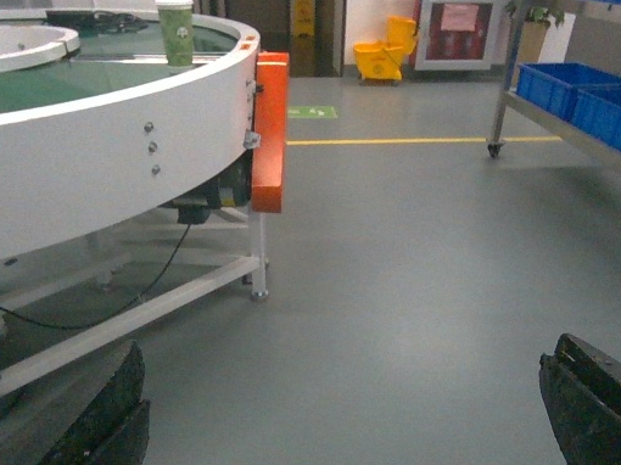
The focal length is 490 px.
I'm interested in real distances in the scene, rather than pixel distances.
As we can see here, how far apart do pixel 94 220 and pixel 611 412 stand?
0.971 m

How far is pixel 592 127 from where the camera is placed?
2.084m

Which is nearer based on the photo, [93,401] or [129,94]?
[93,401]

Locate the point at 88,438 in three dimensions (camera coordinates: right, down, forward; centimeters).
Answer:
(-3.5, 3.3, 7.8)

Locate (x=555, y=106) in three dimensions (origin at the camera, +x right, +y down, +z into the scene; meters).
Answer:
(1.153, -0.594, 2.322)

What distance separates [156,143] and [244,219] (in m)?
0.881

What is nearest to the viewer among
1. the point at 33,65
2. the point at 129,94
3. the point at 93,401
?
the point at 93,401

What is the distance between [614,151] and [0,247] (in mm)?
2085

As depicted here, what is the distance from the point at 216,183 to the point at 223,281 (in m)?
0.380

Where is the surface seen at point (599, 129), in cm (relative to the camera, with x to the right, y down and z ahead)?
(119.7, -42.7, 204.3)

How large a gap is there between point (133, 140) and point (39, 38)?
937 millimetres

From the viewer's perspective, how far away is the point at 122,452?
0.320ft

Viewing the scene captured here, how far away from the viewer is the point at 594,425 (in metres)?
0.086

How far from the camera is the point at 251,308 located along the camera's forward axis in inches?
66.52

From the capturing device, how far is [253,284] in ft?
5.593

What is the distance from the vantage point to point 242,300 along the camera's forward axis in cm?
173.0

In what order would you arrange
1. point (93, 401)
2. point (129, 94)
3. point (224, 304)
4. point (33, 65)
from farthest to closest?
point (224, 304)
point (33, 65)
point (129, 94)
point (93, 401)

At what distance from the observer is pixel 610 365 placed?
8.6 centimetres

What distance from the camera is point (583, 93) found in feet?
6.970

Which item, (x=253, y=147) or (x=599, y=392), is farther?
(x=253, y=147)

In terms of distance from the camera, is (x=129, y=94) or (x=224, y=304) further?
(x=224, y=304)

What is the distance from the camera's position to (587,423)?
88 millimetres

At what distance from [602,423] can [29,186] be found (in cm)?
92.4
